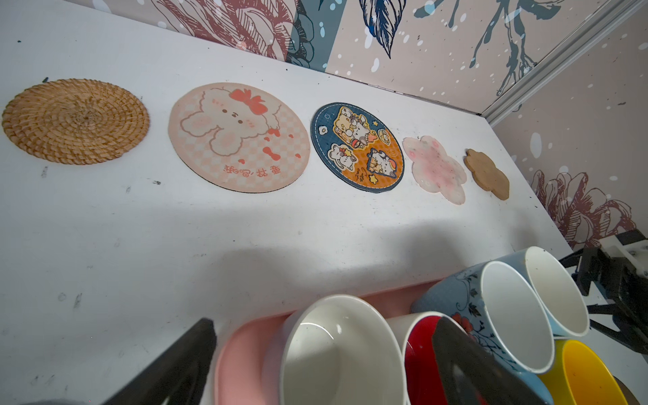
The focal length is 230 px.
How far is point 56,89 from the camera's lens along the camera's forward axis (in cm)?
23.6

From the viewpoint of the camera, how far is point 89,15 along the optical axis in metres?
0.302

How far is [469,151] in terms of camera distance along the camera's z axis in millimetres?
530

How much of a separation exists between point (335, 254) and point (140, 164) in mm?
231

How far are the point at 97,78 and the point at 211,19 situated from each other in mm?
204

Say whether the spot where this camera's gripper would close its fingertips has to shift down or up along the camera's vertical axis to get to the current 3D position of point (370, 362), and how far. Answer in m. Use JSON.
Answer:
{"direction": "down", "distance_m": 0.073}

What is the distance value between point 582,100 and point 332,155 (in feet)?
2.155

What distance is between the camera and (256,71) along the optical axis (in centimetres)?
37.9

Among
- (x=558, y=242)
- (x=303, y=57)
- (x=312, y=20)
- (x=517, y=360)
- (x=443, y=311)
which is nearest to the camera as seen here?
(x=517, y=360)

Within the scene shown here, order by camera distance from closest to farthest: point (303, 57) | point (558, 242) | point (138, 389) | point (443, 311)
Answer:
point (138, 389), point (443, 311), point (303, 57), point (558, 242)

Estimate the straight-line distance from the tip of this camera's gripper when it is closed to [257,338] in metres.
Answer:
0.137

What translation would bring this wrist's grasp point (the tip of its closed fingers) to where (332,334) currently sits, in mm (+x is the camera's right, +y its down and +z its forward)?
(9, 71, 122)

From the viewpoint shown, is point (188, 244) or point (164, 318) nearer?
point (164, 318)

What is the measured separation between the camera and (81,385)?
15.4cm

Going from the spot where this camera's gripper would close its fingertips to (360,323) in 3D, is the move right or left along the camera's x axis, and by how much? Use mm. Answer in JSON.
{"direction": "right", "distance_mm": 30}

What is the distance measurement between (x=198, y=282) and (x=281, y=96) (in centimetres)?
28.6

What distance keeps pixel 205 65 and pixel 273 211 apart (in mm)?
242

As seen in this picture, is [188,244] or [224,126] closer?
[188,244]

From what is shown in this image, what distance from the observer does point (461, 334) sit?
0.265 ft

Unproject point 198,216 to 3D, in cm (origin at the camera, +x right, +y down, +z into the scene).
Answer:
(-12.8, 1.8, 23.4)

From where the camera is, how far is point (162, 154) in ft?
0.823

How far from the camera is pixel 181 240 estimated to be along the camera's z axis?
218 millimetres

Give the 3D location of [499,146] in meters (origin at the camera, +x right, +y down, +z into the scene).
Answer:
(0.487, -0.131, 0.625)

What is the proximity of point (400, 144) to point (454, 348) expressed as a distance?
0.402 m

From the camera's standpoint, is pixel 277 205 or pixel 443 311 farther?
pixel 277 205

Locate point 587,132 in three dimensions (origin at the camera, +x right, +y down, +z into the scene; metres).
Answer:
(0.623, -0.144, 0.535)

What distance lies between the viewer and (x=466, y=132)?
586mm
